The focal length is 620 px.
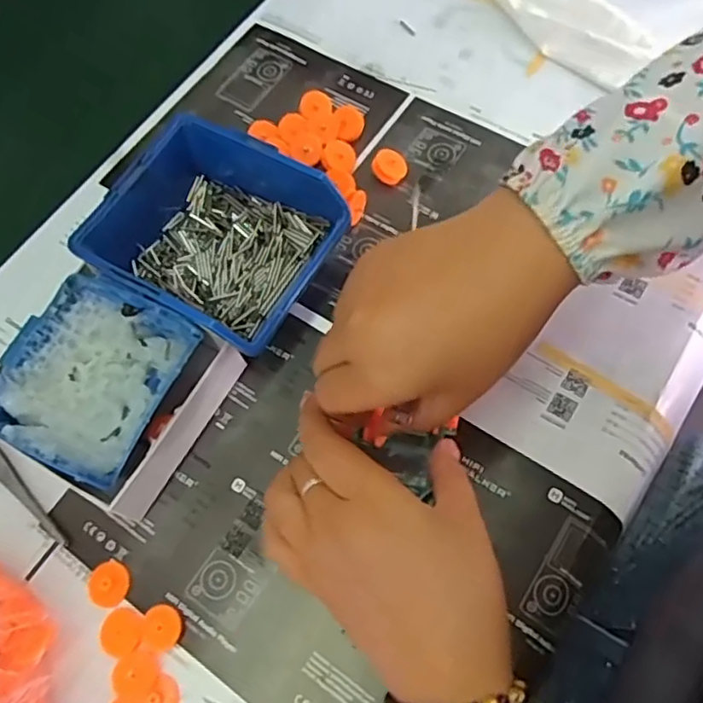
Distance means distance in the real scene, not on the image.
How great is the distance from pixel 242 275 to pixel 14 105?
63.8 cm

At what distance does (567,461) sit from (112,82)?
2.914 ft

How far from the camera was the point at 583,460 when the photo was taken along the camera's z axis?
338 millimetres

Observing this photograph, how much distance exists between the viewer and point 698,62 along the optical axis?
10.14 inches

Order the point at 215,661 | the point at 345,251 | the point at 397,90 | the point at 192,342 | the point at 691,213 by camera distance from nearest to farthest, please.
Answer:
1. the point at 691,213
2. the point at 215,661
3. the point at 192,342
4. the point at 345,251
5. the point at 397,90

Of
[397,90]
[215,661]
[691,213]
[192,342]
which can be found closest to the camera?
[691,213]

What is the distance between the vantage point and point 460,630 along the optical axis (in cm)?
25.1

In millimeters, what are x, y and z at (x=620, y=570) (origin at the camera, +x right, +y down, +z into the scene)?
(195, 159, 451)

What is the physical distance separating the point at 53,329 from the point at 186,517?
128 mm

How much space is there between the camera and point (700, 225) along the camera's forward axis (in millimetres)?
254

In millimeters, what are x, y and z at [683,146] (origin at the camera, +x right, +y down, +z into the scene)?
(129, -79, 240)

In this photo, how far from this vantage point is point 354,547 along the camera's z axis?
0.861ft

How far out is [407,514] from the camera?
26.8 cm

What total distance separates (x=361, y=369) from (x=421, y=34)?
33.1 cm

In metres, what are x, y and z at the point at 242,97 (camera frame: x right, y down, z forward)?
(-0.080, -0.188, 0.460)

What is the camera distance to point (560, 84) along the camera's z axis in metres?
0.441

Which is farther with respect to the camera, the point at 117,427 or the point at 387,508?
the point at 117,427

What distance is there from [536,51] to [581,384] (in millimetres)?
258

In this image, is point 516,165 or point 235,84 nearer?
point 516,165

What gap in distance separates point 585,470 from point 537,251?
0.147m

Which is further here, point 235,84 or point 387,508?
point 235,84

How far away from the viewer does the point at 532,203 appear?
250mm

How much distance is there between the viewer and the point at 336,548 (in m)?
0.268
